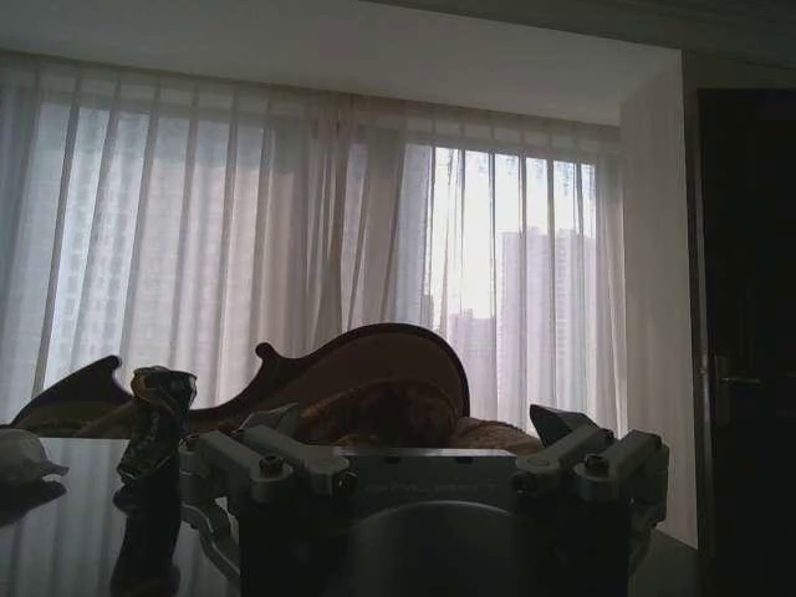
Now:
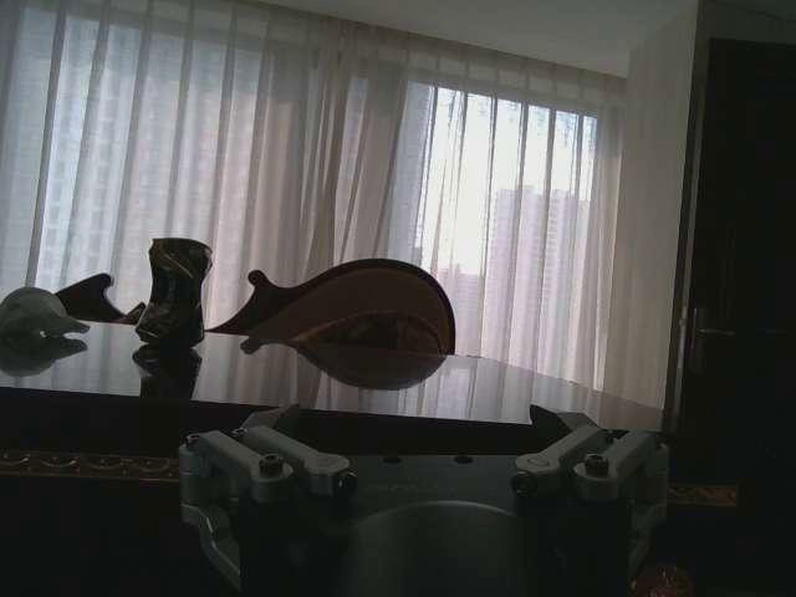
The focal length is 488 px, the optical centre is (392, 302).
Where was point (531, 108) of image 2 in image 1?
[529, 161]
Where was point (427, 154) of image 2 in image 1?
[429, 213]
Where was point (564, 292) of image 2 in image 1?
[578, 341]
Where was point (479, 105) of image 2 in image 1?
[477, 162]
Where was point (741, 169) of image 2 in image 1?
[746, 212]
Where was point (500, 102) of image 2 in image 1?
[498, 158]
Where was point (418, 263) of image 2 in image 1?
[427, 321]
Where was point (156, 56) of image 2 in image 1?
[162, 139]
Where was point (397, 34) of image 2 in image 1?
[392, 101]
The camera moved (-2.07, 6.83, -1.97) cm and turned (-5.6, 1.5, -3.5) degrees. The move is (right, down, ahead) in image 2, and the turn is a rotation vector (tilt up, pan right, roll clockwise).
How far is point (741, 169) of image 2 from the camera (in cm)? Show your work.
Same point in image 1: (746, 212)
Lens distortion: small
With the camera's turn undone = (746, 212) rotated by (5.6, -1.5, 3.5) degrees = (740, 186)
Disparity in y = 186 − 169 = 17 px
Pixels from centre = 186 − 302 = -116 px
Depth = (focal length × move down − pixels from centre × move ahead) ÷ disparity = (488 × 6.83 − (-116) × (-1.97)) ÷ 17 = (3333.04 − 228.52) ÷ 17 = 3104.52 ÷ 17 = 182.6 cm
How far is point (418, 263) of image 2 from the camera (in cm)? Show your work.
Same point in image 1: (427, 321)
Lens distortion: small
With the camera's turn undone = (427, 321) rotated by (5.6, -1.5, 3.5) degrees = (414, 275)
Disparity in y = 275 − 263 = 12 px
Pixels from centre = 275 − 302 = -27 px
Depth = (focal length × move down − pixels from centre × move ahead) ÷ disparity = (488 × 6.83 − (-27) × (-1.97)) ÷ 12 = (3333.04 − 53.19) ÷ 12 = 3279.85 ÷ 12 = 273.3 cm
